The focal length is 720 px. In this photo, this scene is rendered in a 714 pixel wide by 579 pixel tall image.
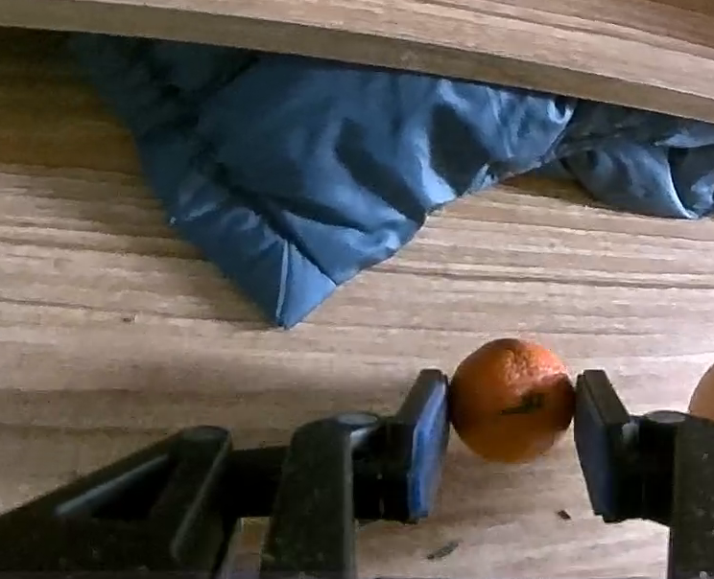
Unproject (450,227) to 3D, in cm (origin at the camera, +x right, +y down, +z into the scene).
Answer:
(2.8, -1.8, 20.8)

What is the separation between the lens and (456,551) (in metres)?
0.179

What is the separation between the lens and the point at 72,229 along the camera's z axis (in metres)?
0.183

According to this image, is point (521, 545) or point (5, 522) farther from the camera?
point (521, 545)

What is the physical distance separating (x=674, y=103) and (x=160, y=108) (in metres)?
0.135

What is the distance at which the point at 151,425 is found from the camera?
17.3cm

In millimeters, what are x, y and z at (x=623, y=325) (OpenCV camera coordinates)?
(82, 12, 211)

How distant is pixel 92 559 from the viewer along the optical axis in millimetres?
70

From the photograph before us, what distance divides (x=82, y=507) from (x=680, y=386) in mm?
186

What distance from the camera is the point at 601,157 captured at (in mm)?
202

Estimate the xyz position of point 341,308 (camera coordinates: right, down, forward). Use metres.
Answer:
(-0.004, 0.005, 0.194)

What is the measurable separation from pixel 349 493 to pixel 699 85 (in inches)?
5.59

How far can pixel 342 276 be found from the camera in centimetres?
18.9

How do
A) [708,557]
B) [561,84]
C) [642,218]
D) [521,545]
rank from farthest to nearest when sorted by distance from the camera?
[642,218]
[521,545]
[561,84]
[708,557]

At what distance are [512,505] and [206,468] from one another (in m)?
0.118

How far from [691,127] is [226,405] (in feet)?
0.492

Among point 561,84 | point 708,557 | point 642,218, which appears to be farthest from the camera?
point 642,218

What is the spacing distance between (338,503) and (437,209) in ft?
0.454

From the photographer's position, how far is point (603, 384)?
0.421ft

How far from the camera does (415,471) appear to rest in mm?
106

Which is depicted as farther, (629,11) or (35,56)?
(35,56)

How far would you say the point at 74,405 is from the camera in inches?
6.68

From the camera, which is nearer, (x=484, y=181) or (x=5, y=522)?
(x=5, y=522)
